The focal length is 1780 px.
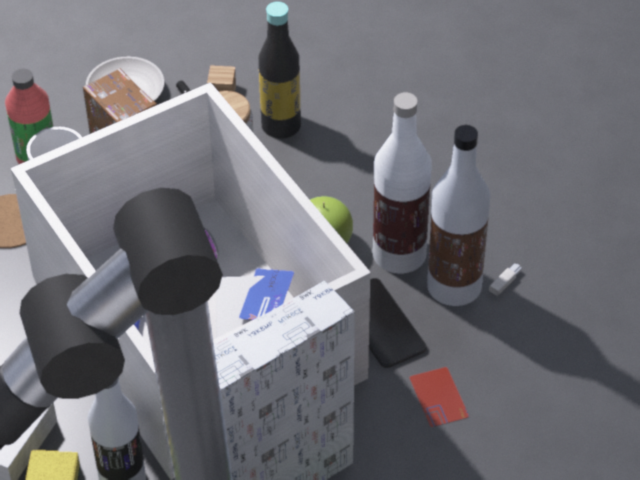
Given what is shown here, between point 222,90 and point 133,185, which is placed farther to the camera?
point 222,90

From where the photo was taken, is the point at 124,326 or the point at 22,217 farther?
the point at 22,217

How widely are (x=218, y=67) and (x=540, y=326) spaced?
2.163ft

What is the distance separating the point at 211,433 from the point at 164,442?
1.336 ft

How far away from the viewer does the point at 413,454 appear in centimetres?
228.8

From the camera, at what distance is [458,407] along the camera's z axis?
2335 millimetres

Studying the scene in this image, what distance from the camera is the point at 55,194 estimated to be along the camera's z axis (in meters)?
2.383

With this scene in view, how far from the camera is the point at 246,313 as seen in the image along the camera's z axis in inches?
91.99

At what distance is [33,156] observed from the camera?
2.562 m

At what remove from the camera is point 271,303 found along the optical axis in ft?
7.676

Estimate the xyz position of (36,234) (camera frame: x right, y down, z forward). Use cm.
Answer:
(-37.6, -0.7, 235.5)

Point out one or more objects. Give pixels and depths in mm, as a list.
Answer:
- box (290, 390): 2068 mm

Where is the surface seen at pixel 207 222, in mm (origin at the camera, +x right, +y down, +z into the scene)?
(-161, -25, 2549)

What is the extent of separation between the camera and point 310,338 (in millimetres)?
2022

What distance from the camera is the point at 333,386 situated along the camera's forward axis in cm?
212.4

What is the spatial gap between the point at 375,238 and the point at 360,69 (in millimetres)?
393

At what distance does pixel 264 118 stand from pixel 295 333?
2.254 ft

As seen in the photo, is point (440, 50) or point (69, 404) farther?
point (440, 50)
